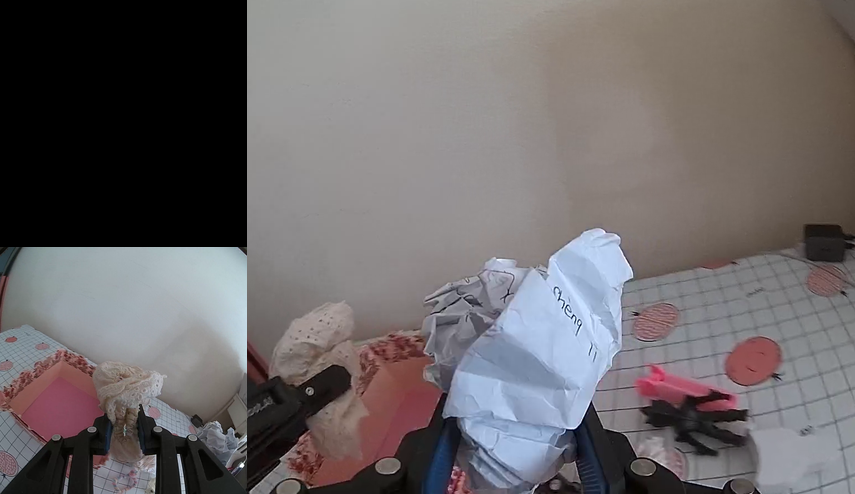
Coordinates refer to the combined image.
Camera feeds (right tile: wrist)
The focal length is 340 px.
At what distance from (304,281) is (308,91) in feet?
1.579

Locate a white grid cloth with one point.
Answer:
[839,487]

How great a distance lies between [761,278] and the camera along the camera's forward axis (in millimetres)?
389

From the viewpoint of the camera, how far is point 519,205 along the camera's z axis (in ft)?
1.911

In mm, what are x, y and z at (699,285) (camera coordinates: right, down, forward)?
(201, 45, 429)

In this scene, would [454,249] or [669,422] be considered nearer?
[669,422]

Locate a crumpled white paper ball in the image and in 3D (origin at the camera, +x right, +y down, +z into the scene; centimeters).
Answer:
(539, 360), at (-0.3, 3.0, 8.8)

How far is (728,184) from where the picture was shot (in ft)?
1.545

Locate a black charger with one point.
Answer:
(825,242)

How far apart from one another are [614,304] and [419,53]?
559 millimetres

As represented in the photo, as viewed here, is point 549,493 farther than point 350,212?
No

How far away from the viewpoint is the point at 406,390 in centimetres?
44.8

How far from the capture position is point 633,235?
0.562 meters

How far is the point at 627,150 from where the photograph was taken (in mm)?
503

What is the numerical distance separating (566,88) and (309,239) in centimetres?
63.6

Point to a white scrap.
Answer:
(789, 454)

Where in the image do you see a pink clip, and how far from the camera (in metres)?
[672,387], 0.284 metres

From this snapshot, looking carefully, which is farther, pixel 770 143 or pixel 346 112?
pixel 346 112

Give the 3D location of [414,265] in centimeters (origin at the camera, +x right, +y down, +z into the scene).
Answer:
(-27.4, 3.2, 65.3)

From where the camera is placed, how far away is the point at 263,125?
0.529 metres

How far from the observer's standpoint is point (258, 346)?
86.8 cm

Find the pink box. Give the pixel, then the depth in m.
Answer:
(400, 398), 0.432 m

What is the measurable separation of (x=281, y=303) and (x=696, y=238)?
41.03 inches
